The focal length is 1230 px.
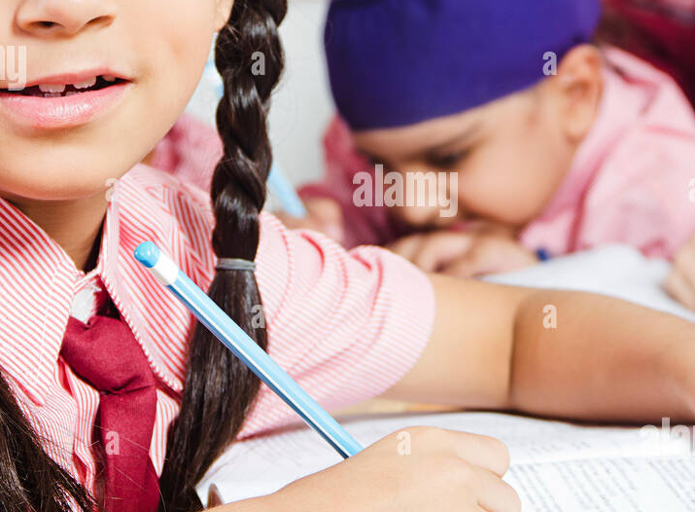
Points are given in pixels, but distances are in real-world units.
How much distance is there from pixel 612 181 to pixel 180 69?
769mm

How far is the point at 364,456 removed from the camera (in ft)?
1.70

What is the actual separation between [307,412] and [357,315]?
0.59 ft

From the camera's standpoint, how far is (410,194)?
124 centimetres

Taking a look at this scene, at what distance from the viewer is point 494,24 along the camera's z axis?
1169 millimetres

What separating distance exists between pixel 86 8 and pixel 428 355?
33 cm

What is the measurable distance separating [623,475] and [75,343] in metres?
0.28

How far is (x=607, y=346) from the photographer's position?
0.72 metres

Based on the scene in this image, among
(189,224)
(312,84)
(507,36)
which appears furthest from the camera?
(312,84)

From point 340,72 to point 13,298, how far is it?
632mm

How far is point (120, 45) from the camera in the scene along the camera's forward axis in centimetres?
55

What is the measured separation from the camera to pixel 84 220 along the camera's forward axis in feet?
2.18

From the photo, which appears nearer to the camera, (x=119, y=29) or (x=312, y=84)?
(x=119, y=29)

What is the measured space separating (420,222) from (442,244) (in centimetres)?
7

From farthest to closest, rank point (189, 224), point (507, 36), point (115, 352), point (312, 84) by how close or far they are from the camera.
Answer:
1. point (312, 84)
2. point (507, 36)
3. point (189, 224)
4. point (115, 352)

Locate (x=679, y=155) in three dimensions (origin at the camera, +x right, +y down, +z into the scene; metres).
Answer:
(0.35, -0.10, 1.26)

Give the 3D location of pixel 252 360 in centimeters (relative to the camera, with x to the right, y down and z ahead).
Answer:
(-4, 5, 57)

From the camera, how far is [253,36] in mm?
726

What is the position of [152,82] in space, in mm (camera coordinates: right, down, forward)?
(-91, -81, 576)

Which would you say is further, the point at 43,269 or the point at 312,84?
the point at 312,84

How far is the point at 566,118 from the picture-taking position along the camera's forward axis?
128cm

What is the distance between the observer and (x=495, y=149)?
123 centimetres

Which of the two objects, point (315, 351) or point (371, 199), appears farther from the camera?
point (371, 199)
